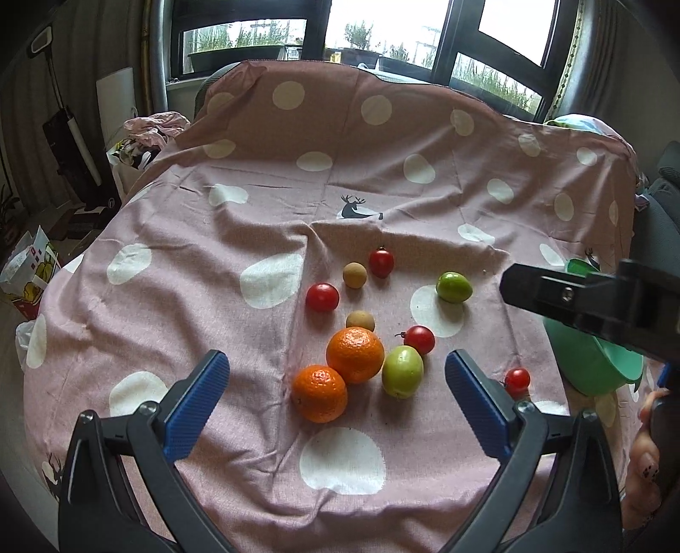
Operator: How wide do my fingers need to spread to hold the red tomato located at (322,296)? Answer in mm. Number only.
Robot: 31
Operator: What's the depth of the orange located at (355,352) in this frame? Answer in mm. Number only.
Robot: 187
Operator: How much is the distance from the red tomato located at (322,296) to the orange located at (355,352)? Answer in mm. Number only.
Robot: 70
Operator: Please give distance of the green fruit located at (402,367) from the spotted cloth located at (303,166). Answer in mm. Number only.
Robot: 387
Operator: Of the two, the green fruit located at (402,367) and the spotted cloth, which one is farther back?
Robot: spotted cloth
